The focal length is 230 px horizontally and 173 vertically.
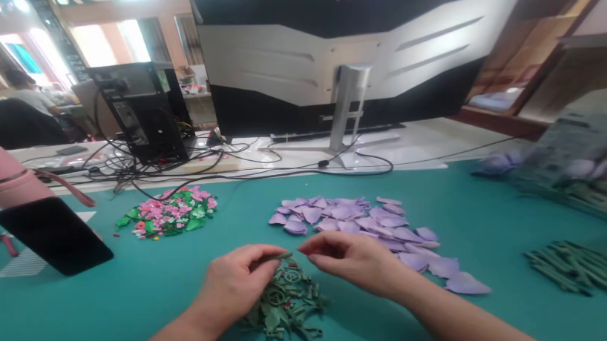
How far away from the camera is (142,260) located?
1.053 feet

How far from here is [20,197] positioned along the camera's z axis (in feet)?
0.786

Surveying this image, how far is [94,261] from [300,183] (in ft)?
1.594

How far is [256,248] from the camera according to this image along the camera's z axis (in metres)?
0.241

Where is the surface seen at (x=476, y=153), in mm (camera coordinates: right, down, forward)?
(427, -42, 738)

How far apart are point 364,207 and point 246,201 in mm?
249

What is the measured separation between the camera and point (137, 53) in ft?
20.655

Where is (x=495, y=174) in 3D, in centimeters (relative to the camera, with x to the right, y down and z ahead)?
(41.3, 2.5, 63.8)

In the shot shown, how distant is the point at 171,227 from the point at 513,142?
32.96 inches

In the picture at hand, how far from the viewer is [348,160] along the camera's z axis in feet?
2.383

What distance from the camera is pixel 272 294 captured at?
0.274 m

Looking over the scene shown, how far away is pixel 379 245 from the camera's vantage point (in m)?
0.248

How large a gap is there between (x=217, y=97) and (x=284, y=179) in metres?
0.372

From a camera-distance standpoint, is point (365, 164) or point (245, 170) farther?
point (365, 164)

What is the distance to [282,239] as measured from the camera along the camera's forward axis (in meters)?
0.393

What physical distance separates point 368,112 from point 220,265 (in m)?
0.914

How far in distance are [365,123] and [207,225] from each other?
0.816 metres

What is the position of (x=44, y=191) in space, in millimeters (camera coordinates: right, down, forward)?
(-374, 32, 261)

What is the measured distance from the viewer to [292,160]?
73.2 centimetres
